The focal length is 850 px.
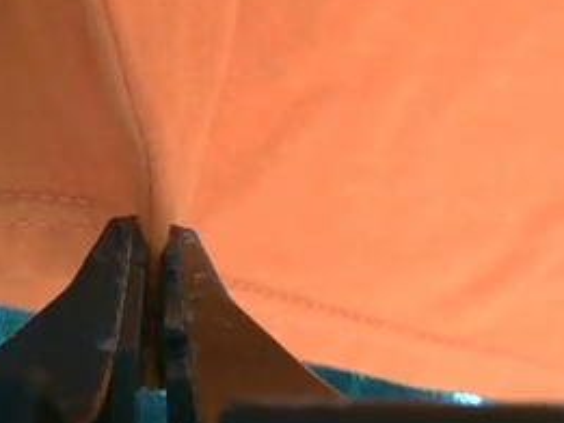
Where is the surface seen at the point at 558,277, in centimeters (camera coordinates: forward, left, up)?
(24.6, -7.5, -1.8)

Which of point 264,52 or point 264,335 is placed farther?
point 264,52

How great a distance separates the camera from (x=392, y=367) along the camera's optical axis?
0.806 ft

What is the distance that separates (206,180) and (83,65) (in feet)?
0.142

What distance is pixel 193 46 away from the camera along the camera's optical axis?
171 millimetres

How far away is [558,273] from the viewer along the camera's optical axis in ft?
0.802

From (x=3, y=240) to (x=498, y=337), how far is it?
145 millimetres

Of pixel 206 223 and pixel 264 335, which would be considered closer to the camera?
pixel 264 335

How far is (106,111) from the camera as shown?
0.166 m

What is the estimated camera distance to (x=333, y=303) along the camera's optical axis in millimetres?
226

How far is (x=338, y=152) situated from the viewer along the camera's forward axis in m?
0.199

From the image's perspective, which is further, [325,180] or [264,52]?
[325,180]

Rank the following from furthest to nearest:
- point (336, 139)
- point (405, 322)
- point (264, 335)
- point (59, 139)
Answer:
1. point (405, 322)
2. point (336, 139)
3. point (59, 139)
4. point (264, 335)

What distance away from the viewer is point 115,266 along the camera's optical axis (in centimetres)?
11.6

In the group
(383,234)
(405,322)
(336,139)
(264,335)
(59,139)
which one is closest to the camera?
(264,335)

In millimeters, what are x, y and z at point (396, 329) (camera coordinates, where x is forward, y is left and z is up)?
(238, -30, -31)

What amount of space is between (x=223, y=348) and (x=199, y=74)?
9.7cm

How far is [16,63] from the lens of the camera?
0.158 metres

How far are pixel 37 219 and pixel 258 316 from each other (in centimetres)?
9.3

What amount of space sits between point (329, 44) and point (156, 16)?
0.130 feet

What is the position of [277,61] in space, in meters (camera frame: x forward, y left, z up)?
(0.181, 0.001, 0.032)

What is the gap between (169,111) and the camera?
0.176 metres
